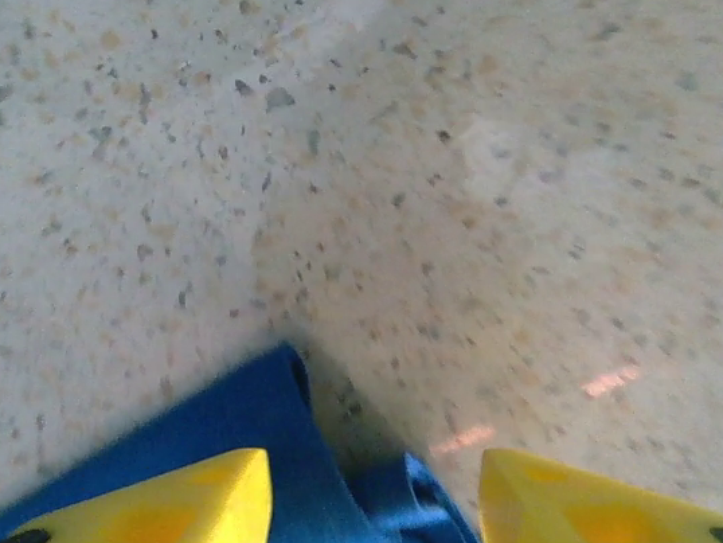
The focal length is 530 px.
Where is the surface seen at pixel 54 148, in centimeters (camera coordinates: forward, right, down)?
(10.5, -6.1, -2.5)

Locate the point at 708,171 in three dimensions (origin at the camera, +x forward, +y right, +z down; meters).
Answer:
(0.099, 0.066, -0.019)

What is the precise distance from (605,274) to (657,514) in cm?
5.3

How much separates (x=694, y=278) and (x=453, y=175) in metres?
0.054

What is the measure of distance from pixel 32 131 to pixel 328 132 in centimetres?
5.9

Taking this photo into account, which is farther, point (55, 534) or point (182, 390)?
point (182, 390)

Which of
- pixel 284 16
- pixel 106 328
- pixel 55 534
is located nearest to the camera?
pixel 55 534

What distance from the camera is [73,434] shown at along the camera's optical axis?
12.8 cm

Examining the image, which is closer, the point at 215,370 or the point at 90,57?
the point at 90,57

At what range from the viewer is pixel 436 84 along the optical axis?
9.7 centimetres

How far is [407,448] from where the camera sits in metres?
0.124

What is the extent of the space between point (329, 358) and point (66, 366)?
6.2 cm

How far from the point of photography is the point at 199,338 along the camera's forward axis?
11.7 centimetres

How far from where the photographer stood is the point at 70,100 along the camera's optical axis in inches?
4.02

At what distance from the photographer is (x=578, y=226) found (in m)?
0.104

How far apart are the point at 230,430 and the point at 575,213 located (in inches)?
3.44

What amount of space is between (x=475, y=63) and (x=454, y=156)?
17mm

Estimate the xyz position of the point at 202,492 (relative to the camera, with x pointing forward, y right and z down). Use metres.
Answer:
(0.074, -0.023, 0.031)

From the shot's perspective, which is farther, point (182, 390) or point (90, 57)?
point (182, 390)

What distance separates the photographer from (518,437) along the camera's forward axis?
12.1 centimetres

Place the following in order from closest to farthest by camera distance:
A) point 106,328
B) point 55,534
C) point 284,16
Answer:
point 55,534 → point 284,16 → point 106,328

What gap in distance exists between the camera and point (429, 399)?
119 mm

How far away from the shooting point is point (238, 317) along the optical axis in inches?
4.53
